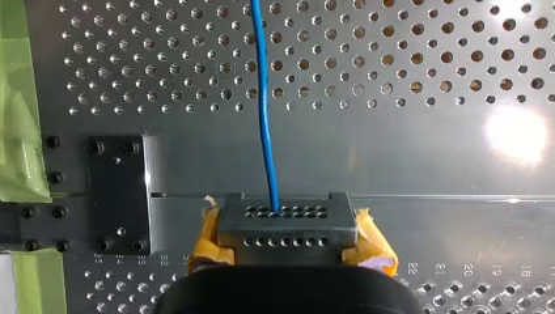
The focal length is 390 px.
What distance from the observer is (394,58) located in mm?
282

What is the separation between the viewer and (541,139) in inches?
10.84

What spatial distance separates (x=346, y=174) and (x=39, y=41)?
0.269 m

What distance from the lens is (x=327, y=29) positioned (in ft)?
0.939

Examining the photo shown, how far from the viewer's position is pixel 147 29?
0.306 meters

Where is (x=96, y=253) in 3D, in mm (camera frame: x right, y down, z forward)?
(-157, 73, 340)

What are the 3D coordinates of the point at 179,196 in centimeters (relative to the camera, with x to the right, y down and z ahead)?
(-8.1, 2.3, 32.2)

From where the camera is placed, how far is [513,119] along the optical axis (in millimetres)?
276

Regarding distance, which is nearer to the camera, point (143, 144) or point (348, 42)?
point (348, 42)

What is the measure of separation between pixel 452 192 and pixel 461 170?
0.057 ft

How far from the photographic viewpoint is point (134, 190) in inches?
12.67

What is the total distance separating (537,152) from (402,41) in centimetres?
12.2

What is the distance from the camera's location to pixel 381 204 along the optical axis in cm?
29.8

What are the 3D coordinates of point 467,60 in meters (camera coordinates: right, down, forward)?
(0.131, -0.075, 0.275)

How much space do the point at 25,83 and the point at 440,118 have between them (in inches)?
12.99

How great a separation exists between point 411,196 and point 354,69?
4.06 inches

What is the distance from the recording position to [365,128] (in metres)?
0.292

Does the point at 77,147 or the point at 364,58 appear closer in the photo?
the point at 364,58

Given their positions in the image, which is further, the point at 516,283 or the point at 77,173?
the point at 77,173

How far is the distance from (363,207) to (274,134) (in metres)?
0.088

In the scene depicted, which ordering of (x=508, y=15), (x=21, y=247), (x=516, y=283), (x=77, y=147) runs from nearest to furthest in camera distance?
(x=508, y=15), (x=516, y=283), (x=77, y=147), (x=21, y=247)

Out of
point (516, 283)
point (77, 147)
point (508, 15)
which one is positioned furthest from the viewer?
point (77, 147)

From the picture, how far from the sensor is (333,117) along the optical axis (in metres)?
0.294
